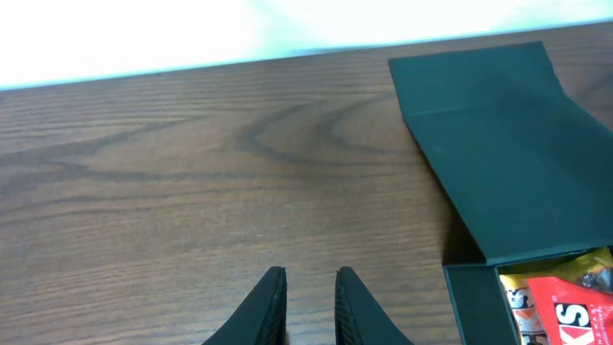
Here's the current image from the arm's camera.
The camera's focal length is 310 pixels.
the yellow snack packet seen at [595, 262] side relative to gripper (left/right) - right
gripper advance to level with the yellow snack packet seen at [595, 262] - 14 cm
